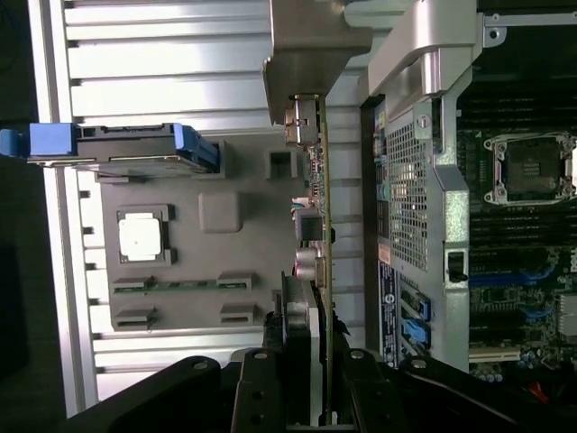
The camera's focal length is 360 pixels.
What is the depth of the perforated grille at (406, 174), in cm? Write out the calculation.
Real span ≈ 11.0 cm
Edge pixels: (406, 125), (407, 262)
Span in the image = sqrt((407 - 406)^2 + (262 - 125)^2) = 137 px
Depth = focal length * real span / span in the image = 360 * 11.0 / 137 = 28.9 cm
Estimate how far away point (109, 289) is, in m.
0.37
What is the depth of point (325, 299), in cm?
12.8
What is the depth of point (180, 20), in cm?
37.6
